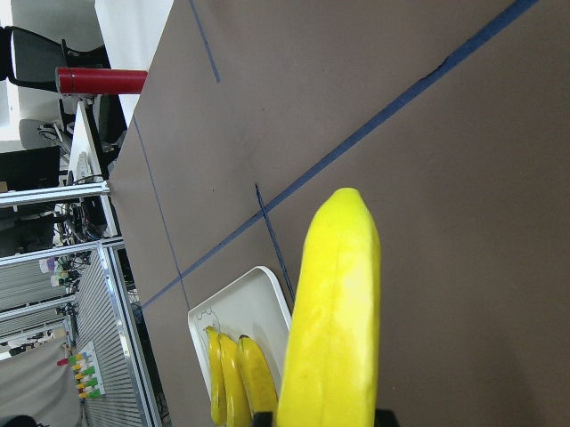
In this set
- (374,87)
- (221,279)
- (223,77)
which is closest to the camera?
(374,87)

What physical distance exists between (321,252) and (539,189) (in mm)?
191

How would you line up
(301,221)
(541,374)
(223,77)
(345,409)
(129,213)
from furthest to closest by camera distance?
(129,213) → (223,77) → (301,221) → (541,374) → (345,409)

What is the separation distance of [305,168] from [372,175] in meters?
0.101

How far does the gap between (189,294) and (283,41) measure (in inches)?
22.26

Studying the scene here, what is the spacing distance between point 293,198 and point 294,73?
0.474ft

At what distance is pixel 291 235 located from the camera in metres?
0.516

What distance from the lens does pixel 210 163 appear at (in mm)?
670

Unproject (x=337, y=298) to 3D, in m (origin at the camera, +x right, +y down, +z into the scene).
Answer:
(0.019, 0.032, 0.151)

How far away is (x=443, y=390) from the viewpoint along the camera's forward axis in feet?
1.192

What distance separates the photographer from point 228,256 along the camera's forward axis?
2.211 ft

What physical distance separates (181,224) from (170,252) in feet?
0.354

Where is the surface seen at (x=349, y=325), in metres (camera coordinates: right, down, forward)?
(0.022, 0.040, 0.146)

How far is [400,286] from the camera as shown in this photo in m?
0.385

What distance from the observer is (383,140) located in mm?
373

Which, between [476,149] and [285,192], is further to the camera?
[285,192]

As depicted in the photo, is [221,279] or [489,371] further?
[221,279]

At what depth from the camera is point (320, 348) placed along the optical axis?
14.6 centimetres

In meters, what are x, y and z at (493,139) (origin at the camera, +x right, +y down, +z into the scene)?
(0.147, -0.052, 0.292)

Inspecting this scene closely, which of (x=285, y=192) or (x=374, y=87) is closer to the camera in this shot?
(x=374, y=87)

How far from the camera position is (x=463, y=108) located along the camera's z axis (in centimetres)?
30.7

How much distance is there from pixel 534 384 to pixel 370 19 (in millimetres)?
321

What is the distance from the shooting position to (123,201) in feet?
3.829
